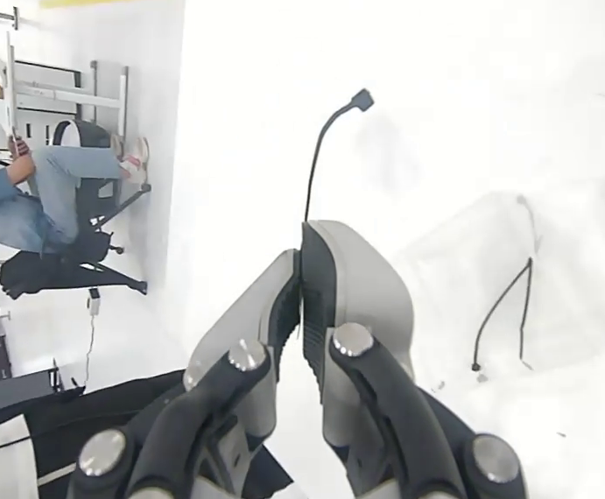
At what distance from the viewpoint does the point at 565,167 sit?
0.216 m

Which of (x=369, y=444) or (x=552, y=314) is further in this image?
(x=552, y=314)

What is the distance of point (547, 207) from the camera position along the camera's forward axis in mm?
224

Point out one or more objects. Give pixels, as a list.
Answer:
- clear bag (447, 249)
- black zip tie (313, 162)

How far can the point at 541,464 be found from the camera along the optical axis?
23.7cm

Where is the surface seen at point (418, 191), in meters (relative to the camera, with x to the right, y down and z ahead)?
(0.085, -0.043, 0.284)

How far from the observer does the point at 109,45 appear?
2.775 m

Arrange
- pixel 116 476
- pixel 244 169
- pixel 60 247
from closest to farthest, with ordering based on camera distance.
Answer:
pixel 116 476 < pixel 244 169 < pixel 60 247

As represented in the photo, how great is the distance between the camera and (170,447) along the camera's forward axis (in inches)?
2.59

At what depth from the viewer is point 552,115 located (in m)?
0.219

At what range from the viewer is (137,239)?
8.553ft

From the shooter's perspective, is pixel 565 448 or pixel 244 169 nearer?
pixel 565 448

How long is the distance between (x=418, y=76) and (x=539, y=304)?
0.173 m

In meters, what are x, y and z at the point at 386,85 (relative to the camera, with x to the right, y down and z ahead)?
(0.065, -0.127, 0.299)

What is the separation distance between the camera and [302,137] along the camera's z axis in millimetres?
369

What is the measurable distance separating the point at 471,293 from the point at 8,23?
22.363 feet

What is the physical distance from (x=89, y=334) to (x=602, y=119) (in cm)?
405.9

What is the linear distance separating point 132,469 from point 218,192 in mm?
442
